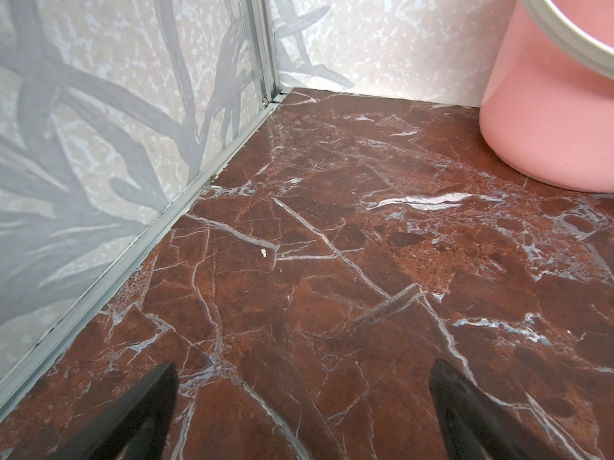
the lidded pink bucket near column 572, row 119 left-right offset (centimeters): right 20.6
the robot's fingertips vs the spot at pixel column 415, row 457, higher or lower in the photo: higher
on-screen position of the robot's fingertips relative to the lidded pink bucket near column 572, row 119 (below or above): below
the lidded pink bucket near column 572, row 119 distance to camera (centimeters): 19.6
